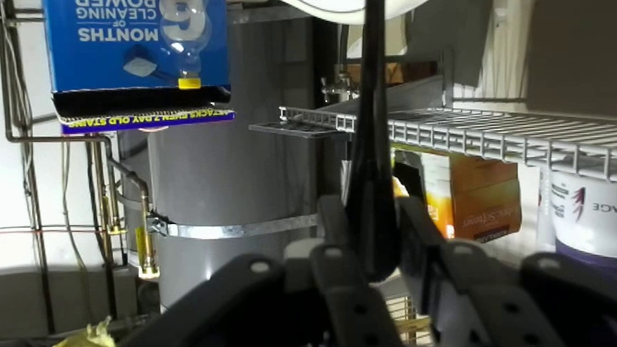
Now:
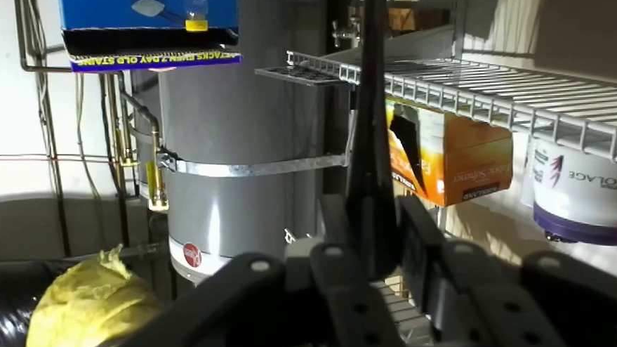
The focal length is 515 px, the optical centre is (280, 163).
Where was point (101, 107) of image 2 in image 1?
[87, 176]
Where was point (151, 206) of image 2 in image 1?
[141, 274]
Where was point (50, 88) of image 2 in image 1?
[36, 158]
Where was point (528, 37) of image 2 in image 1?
[519, 82]
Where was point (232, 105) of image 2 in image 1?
[224, 165]
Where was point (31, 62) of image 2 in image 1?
[16, 133]
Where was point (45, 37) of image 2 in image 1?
[32, 108]
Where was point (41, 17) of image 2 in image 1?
[27, 88]
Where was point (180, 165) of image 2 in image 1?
[171, 229]
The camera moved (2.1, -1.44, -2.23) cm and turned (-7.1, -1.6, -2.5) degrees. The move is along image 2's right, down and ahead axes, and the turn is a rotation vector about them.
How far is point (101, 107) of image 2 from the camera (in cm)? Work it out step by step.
In image 1: (87, 176)
Lens distortion: small
Without the rotation = (87, 176) rotated by (7.1, 1.6, 2.5) degrees = (103, 104)
Parallax in y = 104 − 107 = -3 px, too small to triangulate
Estimated depth ≈ 235.8 cm
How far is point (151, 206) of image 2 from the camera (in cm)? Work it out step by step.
In image 1: (141, 274)
Lens distortion: small
Without the rotation = (141, 274) rotated by (7.1, 1.6, 2.5) degrees = (155, 202)
Parallax in x = 155 − 151 = 4 px, too small to triangulate
Estimated depth ≈ 174.7 cm
